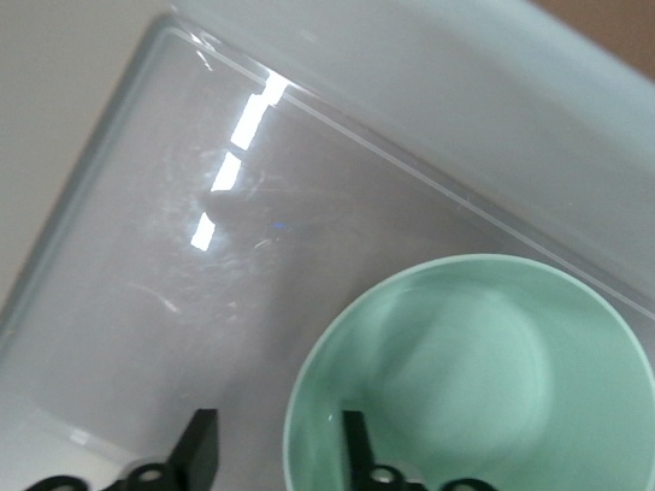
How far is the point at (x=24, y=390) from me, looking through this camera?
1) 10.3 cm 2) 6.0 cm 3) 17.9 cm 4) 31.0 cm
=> 3
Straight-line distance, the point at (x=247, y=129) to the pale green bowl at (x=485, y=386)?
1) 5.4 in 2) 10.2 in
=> 1
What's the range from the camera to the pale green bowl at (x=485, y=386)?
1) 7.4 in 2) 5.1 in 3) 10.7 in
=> 1
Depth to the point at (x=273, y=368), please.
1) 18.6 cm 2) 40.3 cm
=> 1
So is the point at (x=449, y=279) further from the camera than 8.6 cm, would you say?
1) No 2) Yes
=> 2
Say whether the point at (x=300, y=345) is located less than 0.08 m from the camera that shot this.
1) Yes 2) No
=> 2
